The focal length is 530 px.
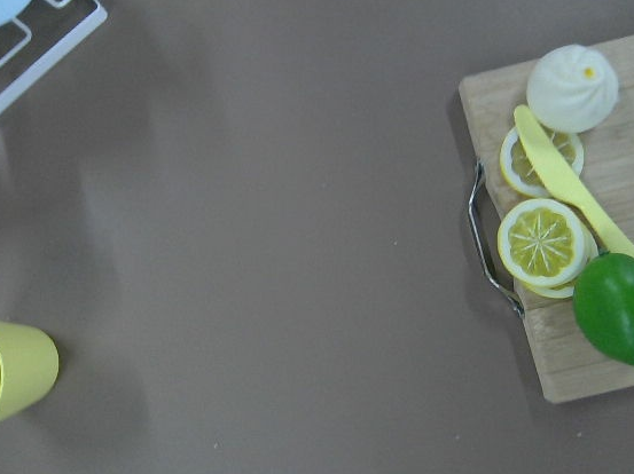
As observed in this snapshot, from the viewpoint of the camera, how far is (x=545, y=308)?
0.368m

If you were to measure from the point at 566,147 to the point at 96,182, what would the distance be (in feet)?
1.170

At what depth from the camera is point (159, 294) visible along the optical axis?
1.340ft

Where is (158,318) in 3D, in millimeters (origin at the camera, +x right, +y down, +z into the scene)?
(-121, 62, 406)

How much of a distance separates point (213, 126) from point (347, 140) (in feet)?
0.352

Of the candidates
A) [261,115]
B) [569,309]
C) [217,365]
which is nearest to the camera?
[569,309]

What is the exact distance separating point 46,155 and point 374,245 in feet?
0.900

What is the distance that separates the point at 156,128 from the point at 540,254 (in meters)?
0.304

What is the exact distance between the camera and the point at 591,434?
1.216 feet

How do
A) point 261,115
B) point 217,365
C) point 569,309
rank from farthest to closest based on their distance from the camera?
1. point 261,115
2. point 217,365
3. point 569,309

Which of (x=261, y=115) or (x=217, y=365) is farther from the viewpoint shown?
(x=261, y=115)

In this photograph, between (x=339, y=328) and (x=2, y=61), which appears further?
(x=2, y=61)

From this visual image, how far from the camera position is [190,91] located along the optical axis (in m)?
0.430

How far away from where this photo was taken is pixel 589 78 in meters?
0.350

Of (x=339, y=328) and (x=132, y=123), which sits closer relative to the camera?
(x=339, y=328)

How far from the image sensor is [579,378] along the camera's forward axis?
36.1 cm

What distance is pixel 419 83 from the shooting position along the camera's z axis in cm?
41.6

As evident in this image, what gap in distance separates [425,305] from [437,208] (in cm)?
7.3

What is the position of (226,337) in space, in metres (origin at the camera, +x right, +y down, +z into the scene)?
(-0.068, 0.075, 0.400)

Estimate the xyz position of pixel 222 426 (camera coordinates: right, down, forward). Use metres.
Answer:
(-0.069, 0.139, 0.391)

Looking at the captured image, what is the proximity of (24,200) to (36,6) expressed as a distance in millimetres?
166

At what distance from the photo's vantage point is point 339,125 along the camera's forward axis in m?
0.417

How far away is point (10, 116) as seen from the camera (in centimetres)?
43.9
